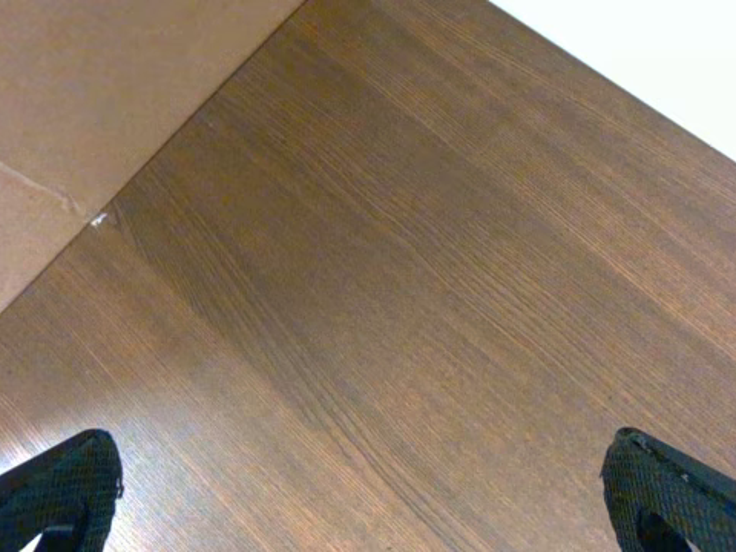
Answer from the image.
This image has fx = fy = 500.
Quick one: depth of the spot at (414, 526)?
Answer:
About 40.9 centimetres from the camera.
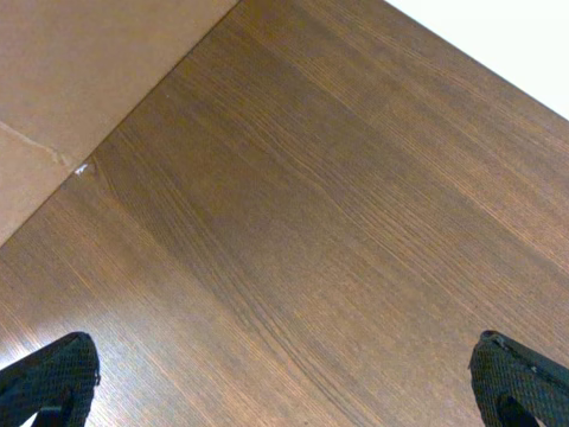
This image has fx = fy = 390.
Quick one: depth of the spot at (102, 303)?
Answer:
About 46.8 centimetres from the camera.
